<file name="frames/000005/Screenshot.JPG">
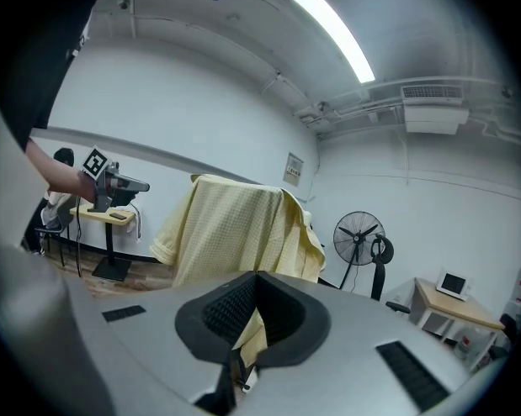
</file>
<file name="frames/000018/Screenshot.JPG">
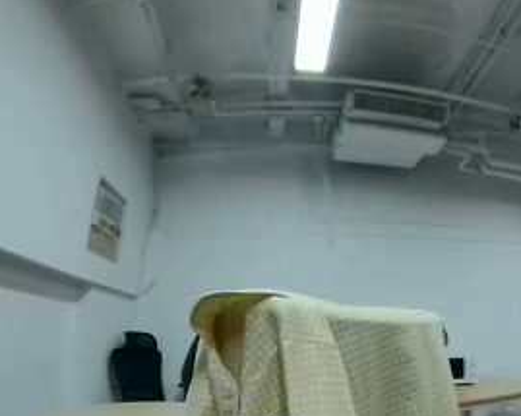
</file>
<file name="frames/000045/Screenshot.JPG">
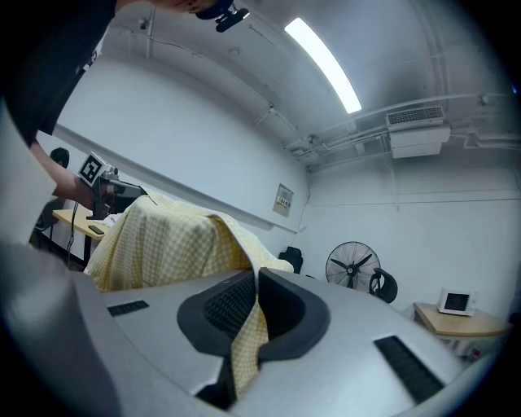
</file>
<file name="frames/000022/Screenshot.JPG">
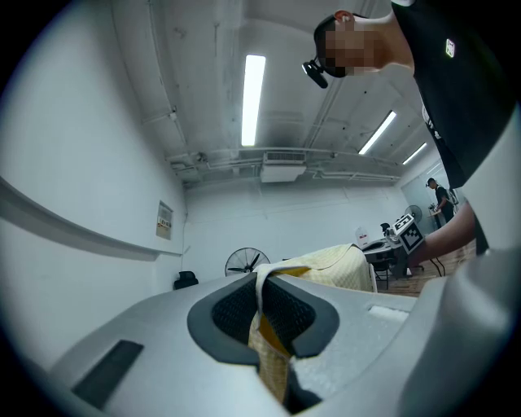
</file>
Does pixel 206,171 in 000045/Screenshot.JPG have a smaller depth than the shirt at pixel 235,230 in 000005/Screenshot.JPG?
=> nope
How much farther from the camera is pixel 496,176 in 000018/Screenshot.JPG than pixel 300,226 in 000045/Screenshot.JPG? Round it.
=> 0.4 meters
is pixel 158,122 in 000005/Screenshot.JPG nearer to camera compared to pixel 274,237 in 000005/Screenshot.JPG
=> nope
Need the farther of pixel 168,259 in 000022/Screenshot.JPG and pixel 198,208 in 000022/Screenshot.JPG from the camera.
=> pixel 198,208 in 000022/Screenshot.JPG
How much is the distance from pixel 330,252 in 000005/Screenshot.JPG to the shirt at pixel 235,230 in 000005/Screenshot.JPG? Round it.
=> 2.5 meters
